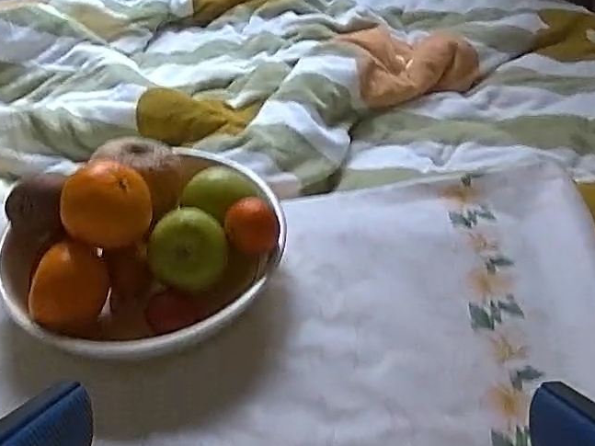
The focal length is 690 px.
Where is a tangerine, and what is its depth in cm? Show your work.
Position in the image: (104, 197)
Opposite edges: (61, 204), (152, 204)
Apparent size = 152 - 61 = 91 px
Physical size ≈ 5.6 cm
Distance from the camera = focal length × physical size / apparent size = 690 × 5.6 / 91 = 42.5 cm
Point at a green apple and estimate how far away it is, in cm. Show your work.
Position in the image: (186, 243)
Opposite edges: (149, 236), (228, 262)
Apparent size = √((228 - 149)² + (262 - 236)²) = 83 px
Physical size ≈ 5.1 cm
Distance from the camera = focal length × physical size / apparent size = 690 × 5.1 / 83 = 42.4 cm
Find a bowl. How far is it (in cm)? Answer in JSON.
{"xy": [247, 276], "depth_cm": 42.6}
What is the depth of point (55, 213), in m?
0.44
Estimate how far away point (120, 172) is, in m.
0.41
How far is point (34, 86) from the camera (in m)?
1.00
